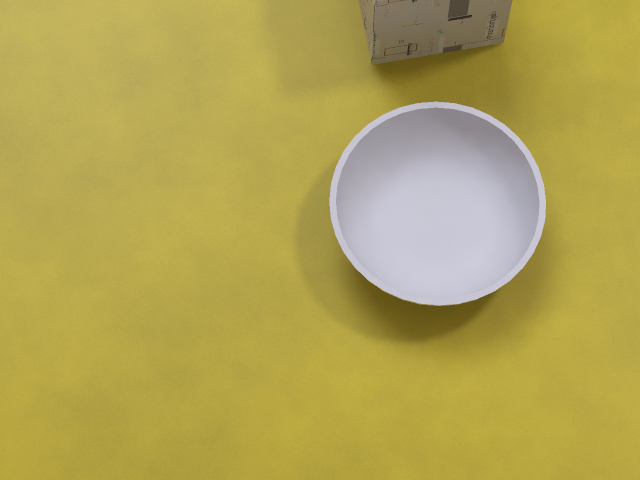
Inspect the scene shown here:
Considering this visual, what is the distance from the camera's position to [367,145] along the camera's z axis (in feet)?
2.911

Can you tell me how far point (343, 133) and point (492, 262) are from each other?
0.097m

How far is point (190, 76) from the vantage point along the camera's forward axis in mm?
922

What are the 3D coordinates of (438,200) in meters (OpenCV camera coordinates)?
(0.056, -0.019, 0.896)

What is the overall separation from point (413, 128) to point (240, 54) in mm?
96

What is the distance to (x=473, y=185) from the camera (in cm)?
89.9

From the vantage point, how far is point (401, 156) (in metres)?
0.899

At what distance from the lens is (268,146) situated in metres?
0.910

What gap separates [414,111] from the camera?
88.6 cm

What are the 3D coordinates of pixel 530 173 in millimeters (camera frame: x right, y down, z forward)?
(97, -31, 878)

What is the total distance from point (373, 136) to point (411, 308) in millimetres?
82

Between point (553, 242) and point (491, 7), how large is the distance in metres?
0.114

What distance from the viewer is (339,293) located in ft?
2.906

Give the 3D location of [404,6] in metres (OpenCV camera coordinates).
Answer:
(0.038, -0.106, 0.867)

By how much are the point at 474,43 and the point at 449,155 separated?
6.0 cm

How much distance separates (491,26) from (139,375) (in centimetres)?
23.4

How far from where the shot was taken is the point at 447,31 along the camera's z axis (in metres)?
0.902

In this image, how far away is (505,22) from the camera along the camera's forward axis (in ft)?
2.965
